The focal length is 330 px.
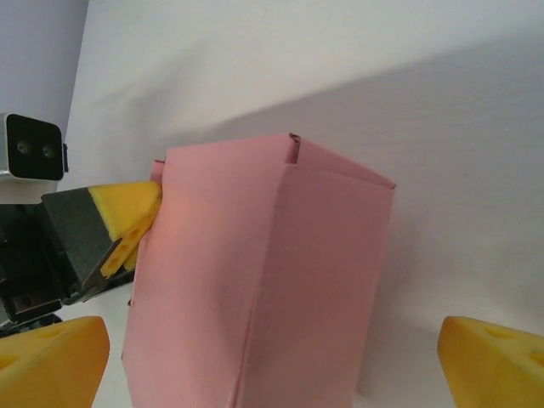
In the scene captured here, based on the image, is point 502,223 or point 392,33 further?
point 392,33

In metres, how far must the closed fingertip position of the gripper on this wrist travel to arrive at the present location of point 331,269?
0.024

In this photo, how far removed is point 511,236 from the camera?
0.105 metres

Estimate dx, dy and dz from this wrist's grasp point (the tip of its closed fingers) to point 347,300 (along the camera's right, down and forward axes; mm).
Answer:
(22, -5, 11)

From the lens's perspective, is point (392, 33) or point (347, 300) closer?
point (347, 300)

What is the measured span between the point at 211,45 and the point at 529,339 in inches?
10.29

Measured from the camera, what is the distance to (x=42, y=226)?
0.637 ft

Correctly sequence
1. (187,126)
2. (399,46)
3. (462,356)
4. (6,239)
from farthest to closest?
1. (187,126)
2. (6,239)
3. (399,46)
4. (462,356)

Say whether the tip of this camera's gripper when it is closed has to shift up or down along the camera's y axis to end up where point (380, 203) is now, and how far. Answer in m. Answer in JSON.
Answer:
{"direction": "up", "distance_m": 0.036}

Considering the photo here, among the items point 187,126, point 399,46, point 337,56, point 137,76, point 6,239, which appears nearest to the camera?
point 399,46

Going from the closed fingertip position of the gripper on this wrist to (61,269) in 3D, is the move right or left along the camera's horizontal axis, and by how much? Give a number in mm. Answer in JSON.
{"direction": "left", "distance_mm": 127}

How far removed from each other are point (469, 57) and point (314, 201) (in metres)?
0.085

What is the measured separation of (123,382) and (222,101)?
0.268 m

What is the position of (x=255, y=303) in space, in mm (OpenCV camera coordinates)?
(-5, 27, 88)

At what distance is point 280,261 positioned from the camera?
0.297 feet

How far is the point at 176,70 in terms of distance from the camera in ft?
0.970

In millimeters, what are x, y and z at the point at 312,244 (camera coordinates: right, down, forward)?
(11, 12, 95)

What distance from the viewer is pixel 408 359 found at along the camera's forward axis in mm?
123

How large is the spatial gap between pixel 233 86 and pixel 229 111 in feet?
0.059

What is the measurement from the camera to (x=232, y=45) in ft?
0.771

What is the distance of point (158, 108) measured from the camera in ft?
1.028

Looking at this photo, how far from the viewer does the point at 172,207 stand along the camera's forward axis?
0.166m

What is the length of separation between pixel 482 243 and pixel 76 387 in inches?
4.95

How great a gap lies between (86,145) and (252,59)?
37.3 cm

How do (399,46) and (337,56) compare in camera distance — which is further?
(337,56)

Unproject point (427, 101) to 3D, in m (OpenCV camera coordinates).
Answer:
(0.061, -0.040, 0.130)

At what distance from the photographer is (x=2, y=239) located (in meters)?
0.187
